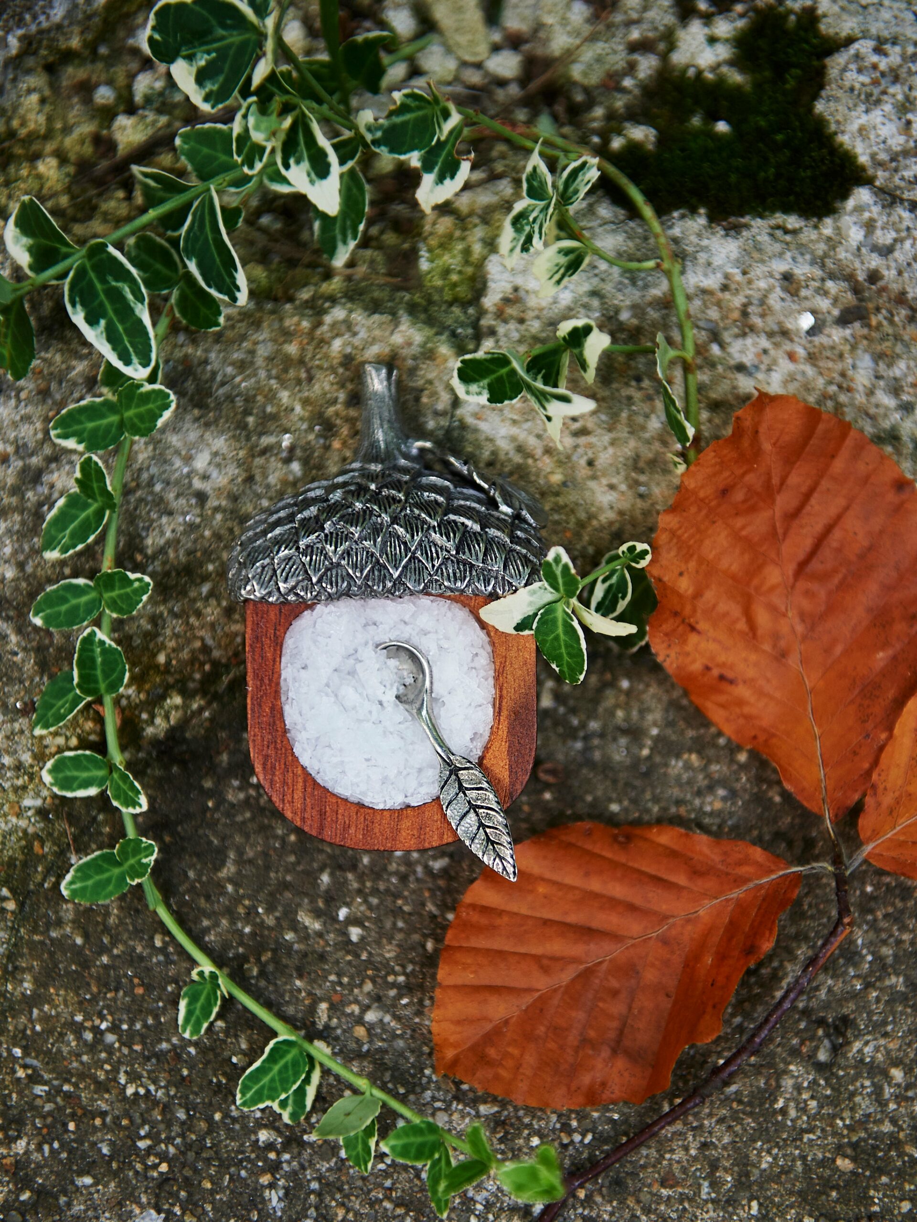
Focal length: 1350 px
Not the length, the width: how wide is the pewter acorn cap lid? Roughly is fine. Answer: 6 centimeters.
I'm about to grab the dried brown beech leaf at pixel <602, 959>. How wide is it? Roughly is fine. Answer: 7 centimeters.
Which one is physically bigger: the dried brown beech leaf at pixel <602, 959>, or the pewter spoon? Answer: The dried brown beech leaf.
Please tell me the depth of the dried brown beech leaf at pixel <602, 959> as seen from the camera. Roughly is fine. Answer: 32 centimeters.
